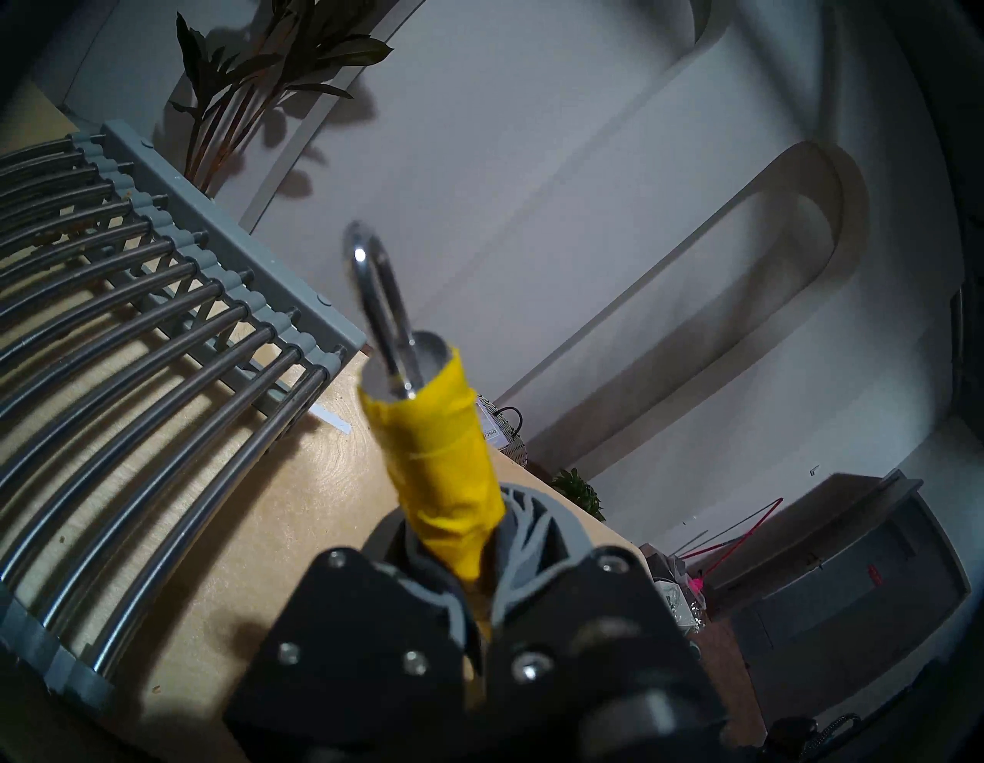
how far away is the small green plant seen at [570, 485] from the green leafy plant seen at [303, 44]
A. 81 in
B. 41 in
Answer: A
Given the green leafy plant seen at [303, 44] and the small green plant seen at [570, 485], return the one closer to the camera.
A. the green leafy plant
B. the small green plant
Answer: A
